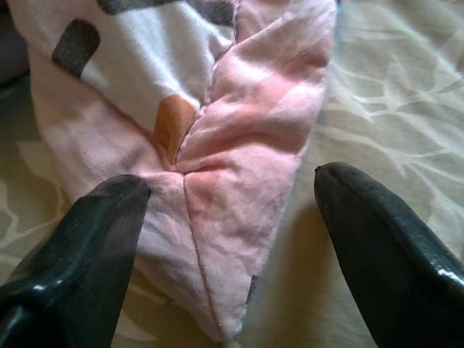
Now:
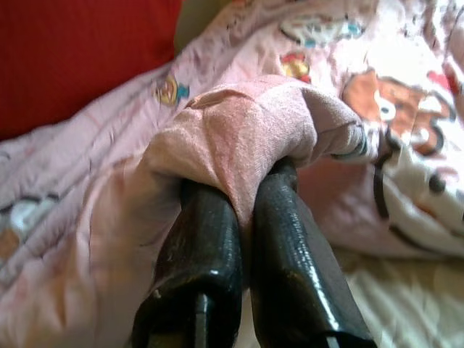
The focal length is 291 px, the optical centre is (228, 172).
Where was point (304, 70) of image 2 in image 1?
out of view
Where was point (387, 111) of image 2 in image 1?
out of view
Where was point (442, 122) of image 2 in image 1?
out of view
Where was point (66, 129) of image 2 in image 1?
out of view
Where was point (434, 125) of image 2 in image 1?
out of view
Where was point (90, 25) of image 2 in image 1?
out of view
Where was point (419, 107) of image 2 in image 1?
out of view
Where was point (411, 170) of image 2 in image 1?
out of view
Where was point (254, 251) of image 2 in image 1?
on the gripper
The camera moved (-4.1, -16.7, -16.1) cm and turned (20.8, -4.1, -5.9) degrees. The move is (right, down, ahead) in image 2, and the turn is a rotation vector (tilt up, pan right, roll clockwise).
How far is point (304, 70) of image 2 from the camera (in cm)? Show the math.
Same point in image 1: out of view, so can't triangulate
Depth by eye ≈ 62.3 cm
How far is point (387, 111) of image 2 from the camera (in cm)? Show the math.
Same point in image 1: out of view, so can't triangulate
Depth by eye ≈ 51.0 cm
